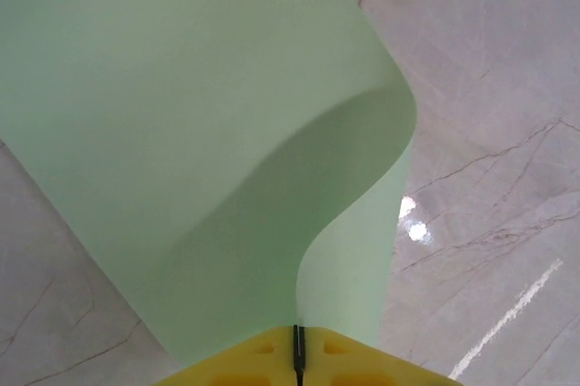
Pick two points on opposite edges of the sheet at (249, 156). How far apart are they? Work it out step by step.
Actual span ≈ 10.7 cm
Opposite edges: (17, 156), (408, 156)
Apparent span = 408 − 17 = 391 px
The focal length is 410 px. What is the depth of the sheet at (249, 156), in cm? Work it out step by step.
Distance from the camera = focal length × actual span ÷ apparent span = 410 × 10.7 ÷ 391 = 11.2 cm
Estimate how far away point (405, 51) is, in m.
0.13
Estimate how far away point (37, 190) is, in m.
0.10
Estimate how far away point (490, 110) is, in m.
0.14
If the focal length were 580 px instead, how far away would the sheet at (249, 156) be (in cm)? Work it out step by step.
Distance from the camera = focal length × actual span ÷ apparent span = 580 × 10.7 ÷ 391 = 15.9 cm
